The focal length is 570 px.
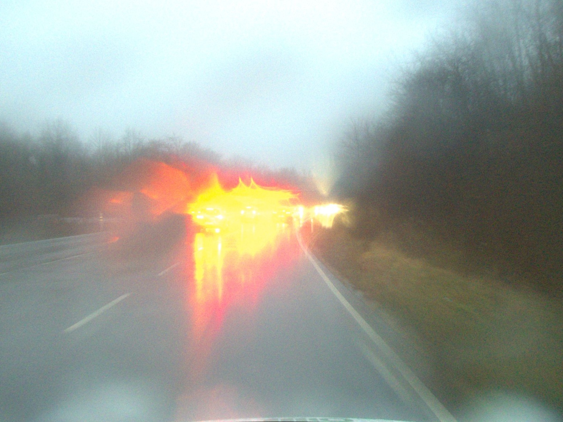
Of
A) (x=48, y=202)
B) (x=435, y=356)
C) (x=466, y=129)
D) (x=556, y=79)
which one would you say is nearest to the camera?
(x=435, y=356)

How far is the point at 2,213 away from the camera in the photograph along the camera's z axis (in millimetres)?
34851

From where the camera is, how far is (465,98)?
2203cm

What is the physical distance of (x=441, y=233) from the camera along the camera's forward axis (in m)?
22.6

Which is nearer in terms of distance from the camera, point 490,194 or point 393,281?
point 393,281

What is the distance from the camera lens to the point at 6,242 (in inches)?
951

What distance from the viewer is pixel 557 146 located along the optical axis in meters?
12.1

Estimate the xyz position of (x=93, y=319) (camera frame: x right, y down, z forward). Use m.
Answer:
(-2.65, 1.46, 7.99)

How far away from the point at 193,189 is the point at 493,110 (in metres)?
57.8

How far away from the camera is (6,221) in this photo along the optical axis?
34579mm

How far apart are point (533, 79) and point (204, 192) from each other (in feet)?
209

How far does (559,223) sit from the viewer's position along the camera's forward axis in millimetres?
12616

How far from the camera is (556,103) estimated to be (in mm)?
12193

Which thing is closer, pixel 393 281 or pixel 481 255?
pixel 393 281

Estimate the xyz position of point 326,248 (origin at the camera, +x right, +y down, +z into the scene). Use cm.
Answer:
(191, 153, 2435)

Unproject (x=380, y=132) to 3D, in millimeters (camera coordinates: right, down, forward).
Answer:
(5761, -4375, 33106)

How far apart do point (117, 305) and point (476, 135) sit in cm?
1525

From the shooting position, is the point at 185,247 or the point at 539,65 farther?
the point at 185,247

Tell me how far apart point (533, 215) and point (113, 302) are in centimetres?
1055

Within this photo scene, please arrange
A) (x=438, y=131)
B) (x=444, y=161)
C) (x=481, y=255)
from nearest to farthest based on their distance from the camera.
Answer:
(x=481, y=255)
(x=444, y=161)
(x=438, y=131)

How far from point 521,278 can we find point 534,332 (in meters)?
6.22

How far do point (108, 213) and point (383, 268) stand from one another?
24.0m

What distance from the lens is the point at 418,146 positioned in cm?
2858
